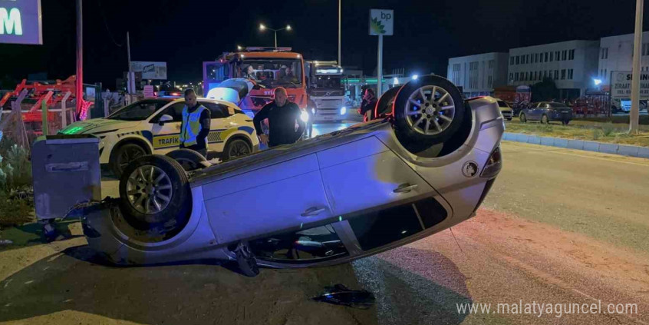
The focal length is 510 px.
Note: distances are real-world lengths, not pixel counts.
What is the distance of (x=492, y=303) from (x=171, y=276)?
278 centimetres

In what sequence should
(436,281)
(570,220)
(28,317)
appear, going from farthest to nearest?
(570,220)
(436,281)
(28,317)

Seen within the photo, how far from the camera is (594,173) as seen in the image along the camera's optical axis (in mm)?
10734

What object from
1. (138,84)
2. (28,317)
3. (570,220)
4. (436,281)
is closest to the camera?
(28,317)

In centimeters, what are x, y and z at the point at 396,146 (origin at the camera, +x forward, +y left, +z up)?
(392, -55, 12)

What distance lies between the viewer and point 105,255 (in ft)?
14.8

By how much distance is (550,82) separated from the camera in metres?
68.6

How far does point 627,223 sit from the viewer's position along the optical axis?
6532mm

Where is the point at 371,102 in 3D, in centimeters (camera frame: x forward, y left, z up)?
(1009, -93, 118)

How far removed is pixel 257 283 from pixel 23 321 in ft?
5.89

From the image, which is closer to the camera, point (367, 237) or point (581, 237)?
point (367, 237)

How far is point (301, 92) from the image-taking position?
17.5 metres

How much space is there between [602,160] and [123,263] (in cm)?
1248

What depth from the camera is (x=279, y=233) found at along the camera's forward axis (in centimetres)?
399

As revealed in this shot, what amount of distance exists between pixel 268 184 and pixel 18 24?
319 inches

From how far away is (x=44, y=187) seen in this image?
5468 mm

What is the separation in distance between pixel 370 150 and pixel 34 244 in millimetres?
4038

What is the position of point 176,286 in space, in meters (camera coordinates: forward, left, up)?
(4.41, 1.27, -1.07)

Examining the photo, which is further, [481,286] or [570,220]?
[570,220]

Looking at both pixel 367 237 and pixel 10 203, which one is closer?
pixel 367 237

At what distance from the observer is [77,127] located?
10002 millimetres

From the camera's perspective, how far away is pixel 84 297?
4200 mm

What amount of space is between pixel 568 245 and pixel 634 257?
0.64 metres
